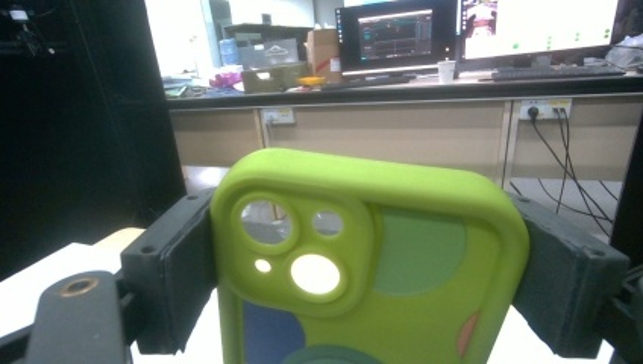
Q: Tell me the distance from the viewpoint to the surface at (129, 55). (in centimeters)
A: 127.7 cm
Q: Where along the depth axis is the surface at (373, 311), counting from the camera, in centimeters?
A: 8.7 cm
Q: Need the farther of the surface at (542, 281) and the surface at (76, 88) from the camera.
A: the surface at (76, 88)
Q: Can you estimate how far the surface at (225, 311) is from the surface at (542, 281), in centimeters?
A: 8.2 cm
